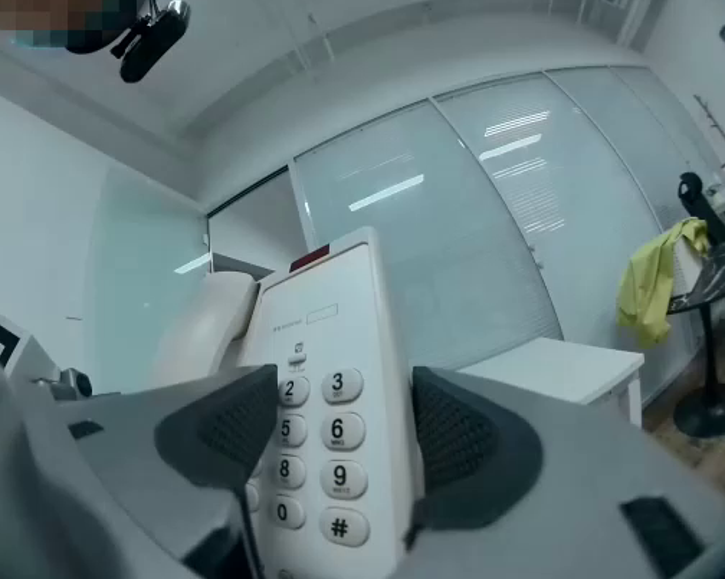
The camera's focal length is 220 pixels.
spatial distance the surface at (206, 198) to the surface at (416, 144) - 1.745 m
the surface at (435, 137) depth - 1.089 m
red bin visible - no
telephone (x, y) - (322, 375)
